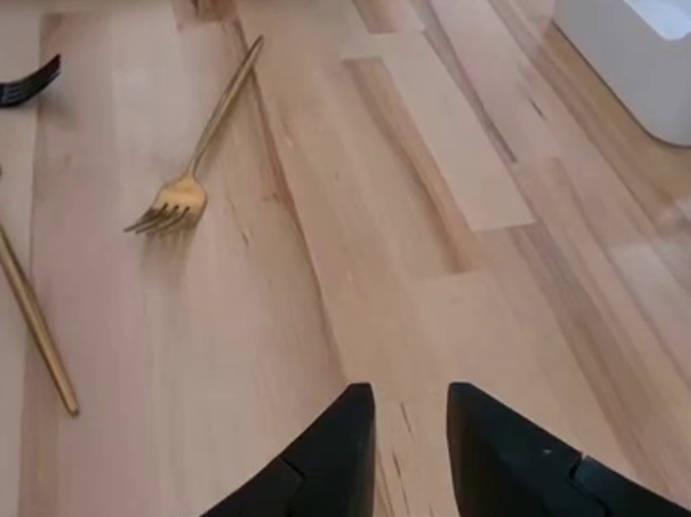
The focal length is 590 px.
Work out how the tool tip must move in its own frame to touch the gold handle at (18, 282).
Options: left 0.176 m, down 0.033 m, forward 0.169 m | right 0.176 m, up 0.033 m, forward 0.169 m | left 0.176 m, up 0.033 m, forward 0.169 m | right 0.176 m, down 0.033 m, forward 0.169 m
left 0.176 m, down 0.033 m, forward 0.169 m

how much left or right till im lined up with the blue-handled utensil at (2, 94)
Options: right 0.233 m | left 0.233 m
left 0.233 m

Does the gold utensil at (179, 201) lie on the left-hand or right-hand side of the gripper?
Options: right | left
left

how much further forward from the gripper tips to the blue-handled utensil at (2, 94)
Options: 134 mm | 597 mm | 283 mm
283 mm

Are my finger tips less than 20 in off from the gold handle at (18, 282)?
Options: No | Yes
Yes

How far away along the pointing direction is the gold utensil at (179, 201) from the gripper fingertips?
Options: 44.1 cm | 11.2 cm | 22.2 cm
22.2 cm

